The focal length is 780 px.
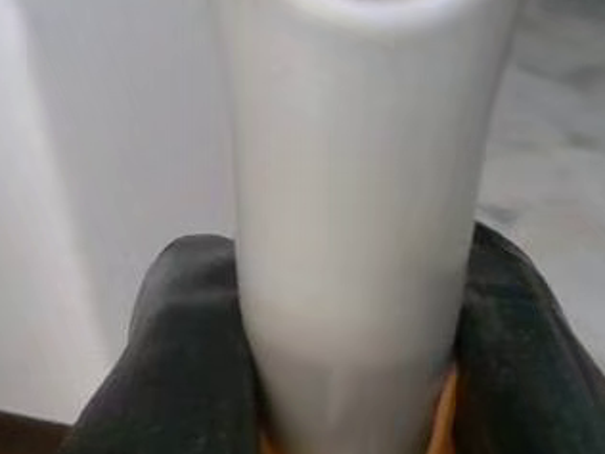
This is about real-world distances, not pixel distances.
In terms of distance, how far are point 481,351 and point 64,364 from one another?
0.772 m

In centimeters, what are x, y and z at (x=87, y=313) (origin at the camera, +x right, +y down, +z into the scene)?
(-20.5, 8.2, 74.3)

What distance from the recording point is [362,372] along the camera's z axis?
2.61 inches

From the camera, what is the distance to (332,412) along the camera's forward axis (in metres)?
0.069

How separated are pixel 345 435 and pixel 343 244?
0.066 feet

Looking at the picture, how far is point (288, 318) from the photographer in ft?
0.214

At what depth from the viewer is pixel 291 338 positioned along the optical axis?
2.60 inches

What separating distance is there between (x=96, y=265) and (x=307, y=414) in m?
0.687

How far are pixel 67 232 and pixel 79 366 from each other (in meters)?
0.161

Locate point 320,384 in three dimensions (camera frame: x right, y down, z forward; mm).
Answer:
(2, 13, 67)

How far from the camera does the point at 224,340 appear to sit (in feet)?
0.229

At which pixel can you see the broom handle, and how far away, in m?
(357, 242), 0.060 m

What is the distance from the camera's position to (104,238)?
73.5cm

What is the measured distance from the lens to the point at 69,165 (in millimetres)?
673

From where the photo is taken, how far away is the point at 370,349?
0.065m
